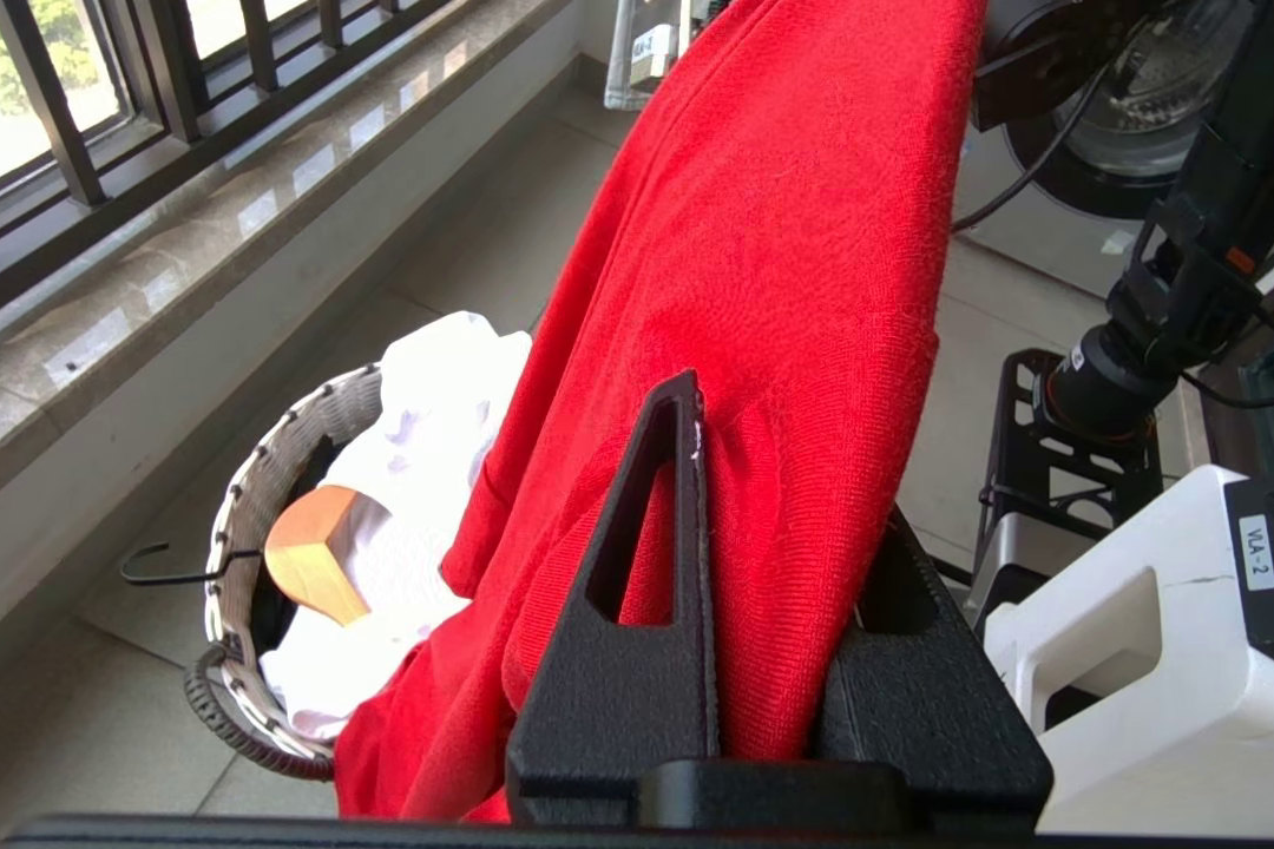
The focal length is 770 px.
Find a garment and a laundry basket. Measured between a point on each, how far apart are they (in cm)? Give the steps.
Garment: pixel (451, 367), depth ≈ 70.5 cm
Laundry basket: pixel (335, 410), depth ≈ 70.1 cm
Offset across the image ≈ 11.2 cm
Depth offset = 70.5 - 70.1 = 0.4 cm
Total distance = √(offset across the image² + depth offset²) = √(11.2² + 0.4²) = 11.2 cm
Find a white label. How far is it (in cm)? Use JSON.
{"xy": [1253, 522], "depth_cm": 35.1}
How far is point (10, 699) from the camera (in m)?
0.794
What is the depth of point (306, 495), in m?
0.620
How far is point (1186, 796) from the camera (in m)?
0.359
